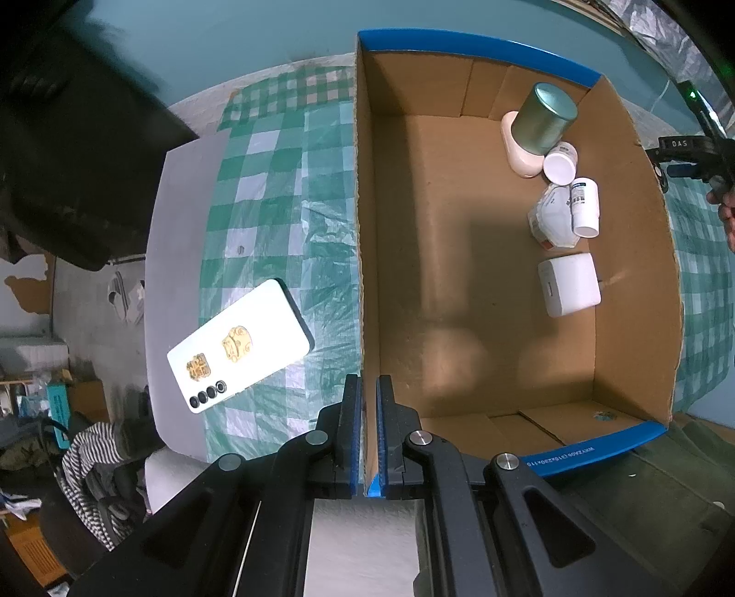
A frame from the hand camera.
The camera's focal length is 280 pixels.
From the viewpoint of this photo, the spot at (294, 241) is 24.3 centimetres away.
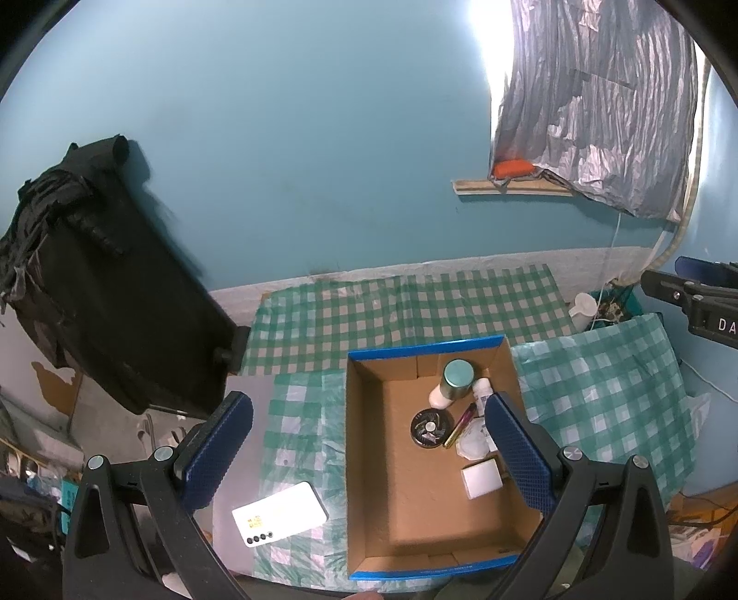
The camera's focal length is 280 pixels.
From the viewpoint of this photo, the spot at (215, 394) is 105.9 centimetres away.
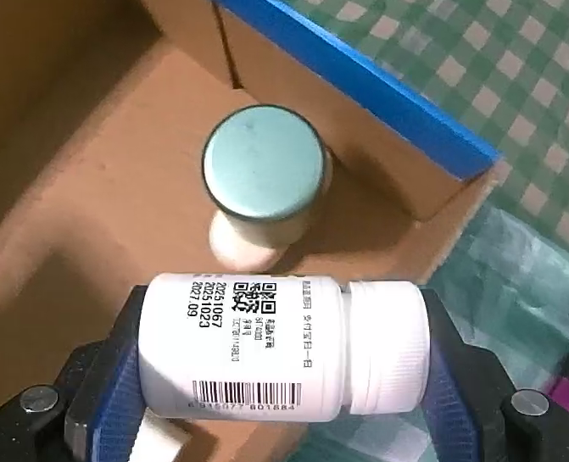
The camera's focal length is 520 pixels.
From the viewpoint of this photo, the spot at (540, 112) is 61.3 centimetres away.
